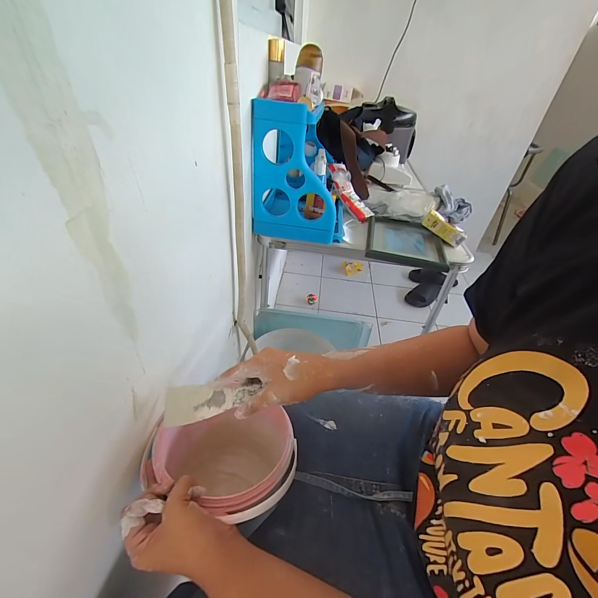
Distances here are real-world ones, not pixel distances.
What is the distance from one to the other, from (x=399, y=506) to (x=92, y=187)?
454 millimetres

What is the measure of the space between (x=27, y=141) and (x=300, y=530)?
17.66 inches

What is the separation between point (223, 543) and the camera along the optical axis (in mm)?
302

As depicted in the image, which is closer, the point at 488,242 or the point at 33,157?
the point at 33,157

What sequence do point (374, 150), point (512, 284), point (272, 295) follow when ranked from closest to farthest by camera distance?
point (512, 284)
point (374, 150)
point (272, 295)

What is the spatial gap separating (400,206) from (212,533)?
91.1 cm

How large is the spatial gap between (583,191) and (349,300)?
140.3cm

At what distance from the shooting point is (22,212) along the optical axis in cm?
21.2

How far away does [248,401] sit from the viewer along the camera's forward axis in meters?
0.38

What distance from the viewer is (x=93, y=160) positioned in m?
0.25

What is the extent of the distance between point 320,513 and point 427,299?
1.44 metres

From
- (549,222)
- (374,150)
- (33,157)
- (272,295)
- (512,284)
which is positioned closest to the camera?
(33,157)

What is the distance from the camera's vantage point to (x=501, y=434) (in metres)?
0.21

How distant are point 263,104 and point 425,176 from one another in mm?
1572

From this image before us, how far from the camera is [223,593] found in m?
0.27

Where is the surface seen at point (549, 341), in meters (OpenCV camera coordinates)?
(0.160, 0.027, 0.193)

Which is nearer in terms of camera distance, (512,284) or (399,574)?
(512,284)

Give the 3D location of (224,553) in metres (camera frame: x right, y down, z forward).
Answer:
(-0.072, 0.245, 0.291)

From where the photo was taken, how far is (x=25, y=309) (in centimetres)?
25.1

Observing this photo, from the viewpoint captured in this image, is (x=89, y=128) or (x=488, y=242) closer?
(x=89, y=128)

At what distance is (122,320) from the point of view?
0.32 metres

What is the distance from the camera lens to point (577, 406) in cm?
17.9

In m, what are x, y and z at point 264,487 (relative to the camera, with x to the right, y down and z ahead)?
(-0.041, 0.229, 0.367)
